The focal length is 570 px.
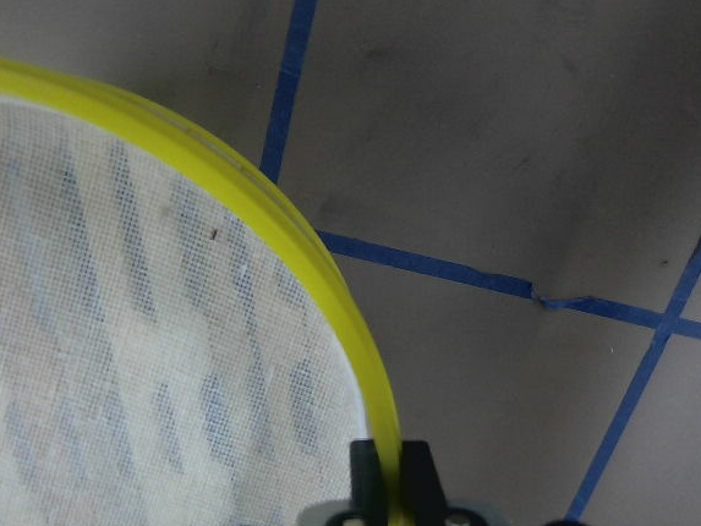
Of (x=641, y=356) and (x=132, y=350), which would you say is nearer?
(x=132, y=350)

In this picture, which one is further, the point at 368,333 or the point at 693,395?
the point at 693,395

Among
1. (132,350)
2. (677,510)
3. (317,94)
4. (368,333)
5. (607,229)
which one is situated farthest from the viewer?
(677,510)

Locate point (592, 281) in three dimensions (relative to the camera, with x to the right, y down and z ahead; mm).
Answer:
(130, 10, 307)

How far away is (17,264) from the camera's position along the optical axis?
0.521ft

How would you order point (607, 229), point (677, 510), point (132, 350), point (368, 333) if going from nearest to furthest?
point (368, 333), point (132, 350), point (607, 229), point (677, 510)

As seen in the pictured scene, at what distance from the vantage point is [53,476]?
0.185 meters

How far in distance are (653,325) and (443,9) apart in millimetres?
206

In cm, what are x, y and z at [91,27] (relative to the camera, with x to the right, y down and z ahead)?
(-11.7, -10.6, 25.5)

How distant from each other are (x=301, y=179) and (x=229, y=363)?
134 mm

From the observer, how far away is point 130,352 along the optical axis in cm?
16.9

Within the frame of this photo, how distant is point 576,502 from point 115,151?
0.344 metres

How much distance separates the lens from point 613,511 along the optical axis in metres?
0.362

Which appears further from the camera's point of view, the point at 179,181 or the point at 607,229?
the point at 607,229

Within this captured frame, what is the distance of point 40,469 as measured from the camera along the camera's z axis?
18.4cm

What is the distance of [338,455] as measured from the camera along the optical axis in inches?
6.78

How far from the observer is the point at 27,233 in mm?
156

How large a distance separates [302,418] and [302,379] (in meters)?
0.013

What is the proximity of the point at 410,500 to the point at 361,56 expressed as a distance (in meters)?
0.202

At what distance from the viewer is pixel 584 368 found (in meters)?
0.325

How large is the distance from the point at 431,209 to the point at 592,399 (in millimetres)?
153

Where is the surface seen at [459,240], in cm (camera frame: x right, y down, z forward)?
(5.7, -1.2, 29.6)

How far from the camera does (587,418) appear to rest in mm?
337
